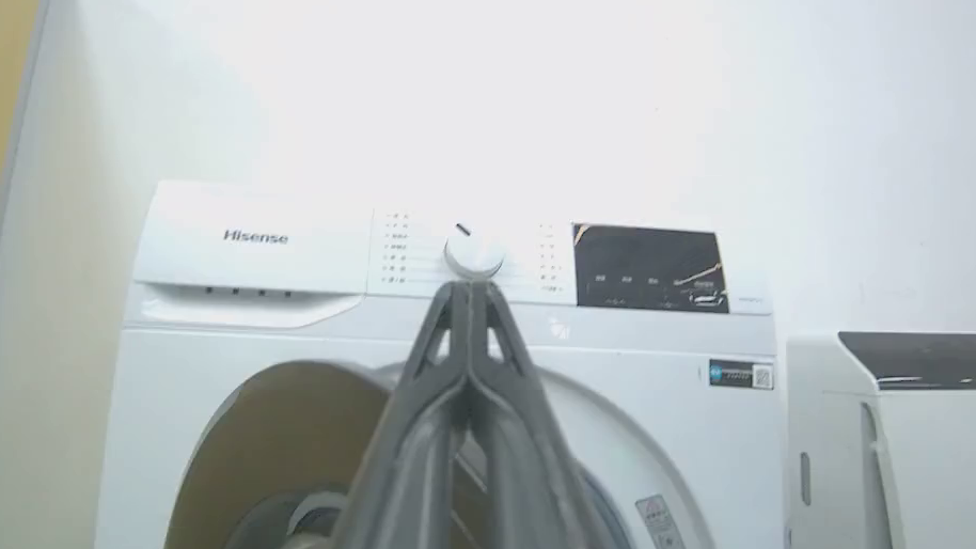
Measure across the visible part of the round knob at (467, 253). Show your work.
Real size ~ 5.4 cm
Opposite edges: (447, 243), (498, 269)
Size in the image = sqrt((498 - 447)**2 + (269 - 243)**2) = 57 px
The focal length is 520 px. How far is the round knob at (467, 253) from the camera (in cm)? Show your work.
Depth = focal length * real size / size in the image = 520 * 5.4 / 57 = 49.3 cm
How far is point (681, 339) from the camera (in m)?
0.502
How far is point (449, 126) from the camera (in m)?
0.963
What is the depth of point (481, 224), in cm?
50.9
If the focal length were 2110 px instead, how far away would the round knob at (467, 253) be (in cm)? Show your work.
Depth = focal length * real size / size in the image = 2110 * 5.4 / 57 = 199.9 cm
